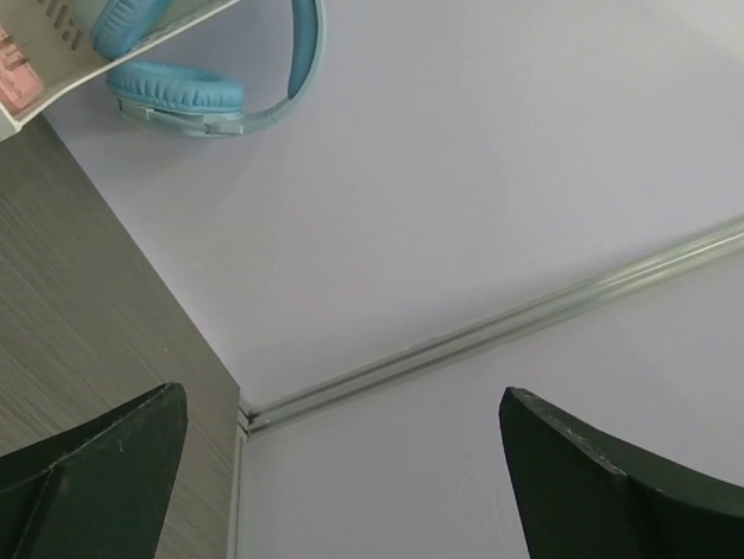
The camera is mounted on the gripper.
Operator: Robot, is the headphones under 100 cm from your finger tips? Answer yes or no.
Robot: Yes.
